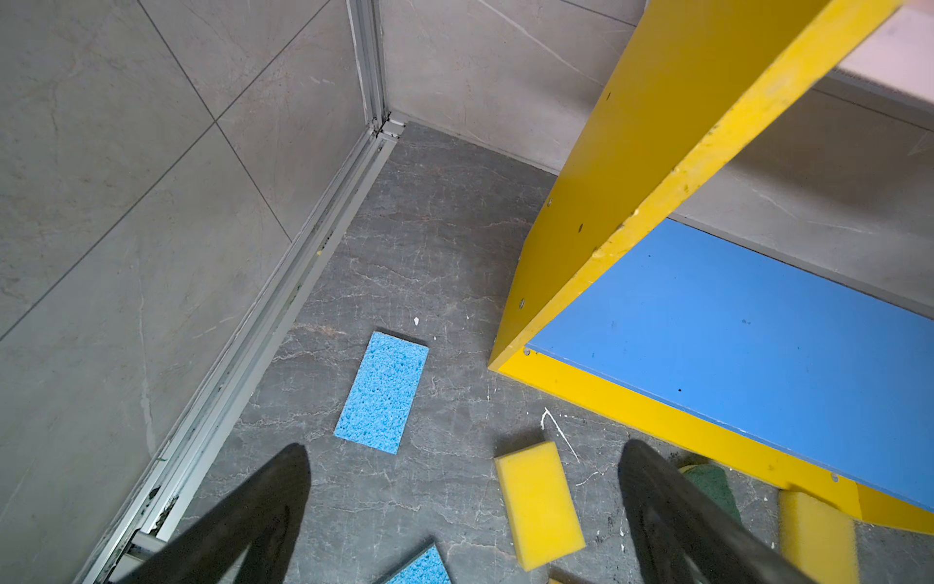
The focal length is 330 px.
### Picture this frame reflected across its horizontal center line. On which side of the yellow sponge located at (536, 493), right or left, does the blue sponge located at (377, 406) land?
Left.

### Facing the camera, which way do I nudge the yellow sponge located at (536, 493) so it gets nearer the blue sponge located at (377, 406), my left or right?
Right.

